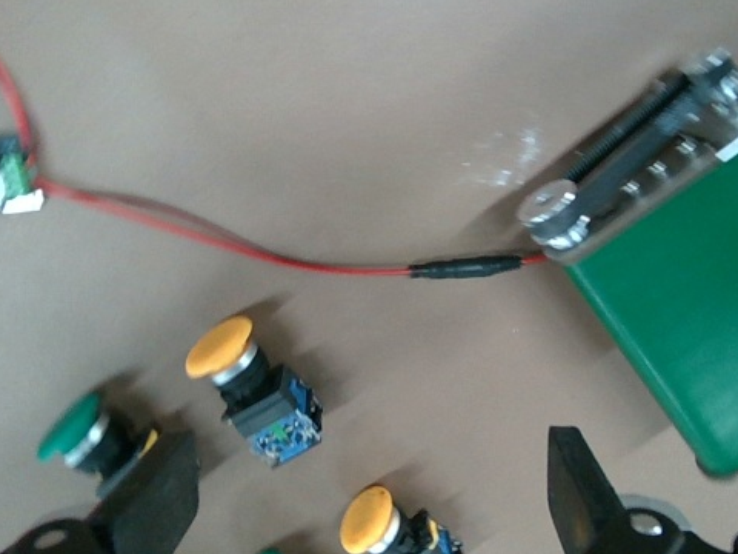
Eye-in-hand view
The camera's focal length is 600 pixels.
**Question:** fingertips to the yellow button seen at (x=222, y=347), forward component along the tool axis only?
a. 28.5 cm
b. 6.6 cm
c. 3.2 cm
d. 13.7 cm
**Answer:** d.

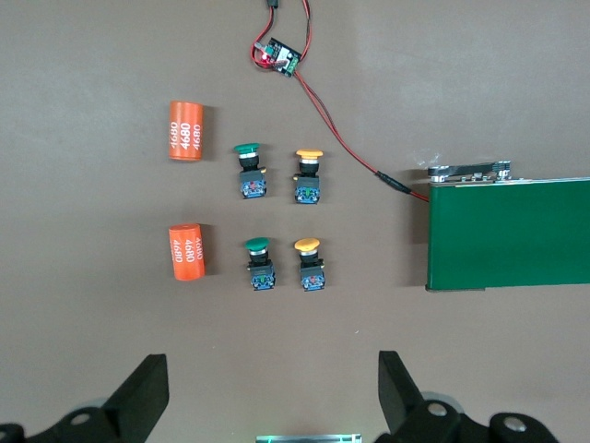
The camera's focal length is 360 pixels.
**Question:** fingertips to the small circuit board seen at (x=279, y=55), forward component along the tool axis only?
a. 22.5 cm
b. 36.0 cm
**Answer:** b.

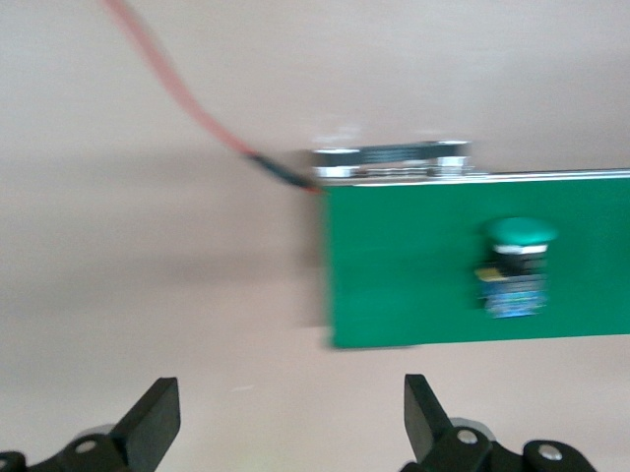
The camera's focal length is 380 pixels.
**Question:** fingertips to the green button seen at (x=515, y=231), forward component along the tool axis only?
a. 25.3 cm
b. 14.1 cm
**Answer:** b.

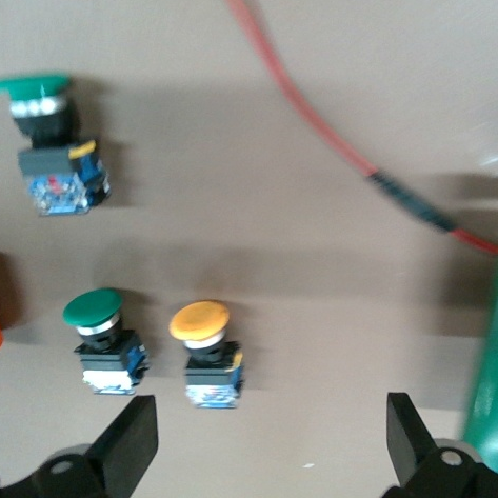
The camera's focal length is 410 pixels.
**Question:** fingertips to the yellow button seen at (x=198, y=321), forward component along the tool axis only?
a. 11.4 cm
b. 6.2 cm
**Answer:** a.

